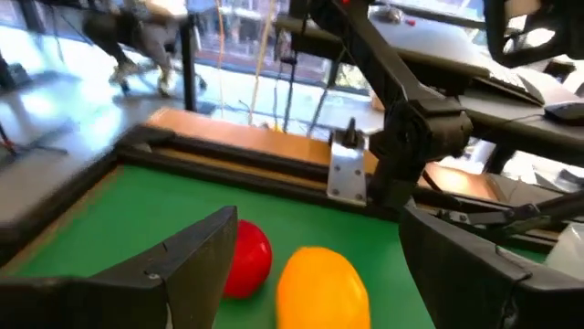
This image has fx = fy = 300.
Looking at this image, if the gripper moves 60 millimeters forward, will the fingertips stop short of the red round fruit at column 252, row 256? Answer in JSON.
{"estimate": true}

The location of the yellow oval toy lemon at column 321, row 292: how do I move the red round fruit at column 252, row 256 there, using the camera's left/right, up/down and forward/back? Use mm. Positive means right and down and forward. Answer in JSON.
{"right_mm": 56, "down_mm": 17, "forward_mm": -32}

